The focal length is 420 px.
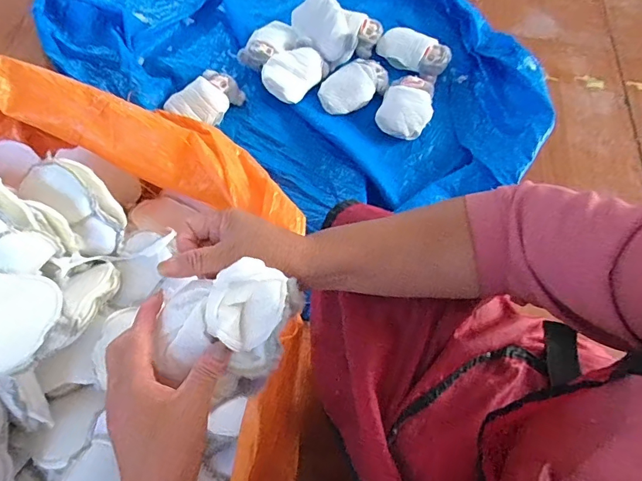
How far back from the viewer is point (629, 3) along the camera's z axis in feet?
4.075

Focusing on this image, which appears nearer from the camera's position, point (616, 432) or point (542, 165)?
point (616, 432)

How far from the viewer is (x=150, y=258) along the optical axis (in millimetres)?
679

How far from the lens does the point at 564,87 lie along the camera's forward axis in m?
1.106

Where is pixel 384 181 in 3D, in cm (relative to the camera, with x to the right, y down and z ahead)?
(13.5, -12.8, 91.6)

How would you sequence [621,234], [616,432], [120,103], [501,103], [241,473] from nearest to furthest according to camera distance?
[616,432] → [621,234] → [241,473] → [120,103] → [501,103]

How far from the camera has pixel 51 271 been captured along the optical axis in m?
0.625

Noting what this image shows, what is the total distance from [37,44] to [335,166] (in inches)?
31.13

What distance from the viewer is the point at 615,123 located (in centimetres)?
107.3

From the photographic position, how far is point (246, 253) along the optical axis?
13.36 inches

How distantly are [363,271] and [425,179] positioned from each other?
606mm

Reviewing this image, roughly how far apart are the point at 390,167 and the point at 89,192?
0.606 m

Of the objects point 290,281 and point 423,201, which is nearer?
point 290,281

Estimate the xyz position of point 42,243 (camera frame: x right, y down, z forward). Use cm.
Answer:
(-40.2, 0.5, 58.3)

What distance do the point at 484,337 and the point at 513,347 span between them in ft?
0.121

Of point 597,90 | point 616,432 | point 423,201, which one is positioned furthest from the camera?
point 597,90

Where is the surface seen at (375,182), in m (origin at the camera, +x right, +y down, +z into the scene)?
(0.114, -0.124, 0.905)

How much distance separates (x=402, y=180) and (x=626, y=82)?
2.291 feet

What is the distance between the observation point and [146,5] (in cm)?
112.3

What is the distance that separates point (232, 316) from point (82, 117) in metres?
0.522

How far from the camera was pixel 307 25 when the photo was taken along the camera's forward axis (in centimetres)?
103.0

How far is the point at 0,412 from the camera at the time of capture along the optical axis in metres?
0.538
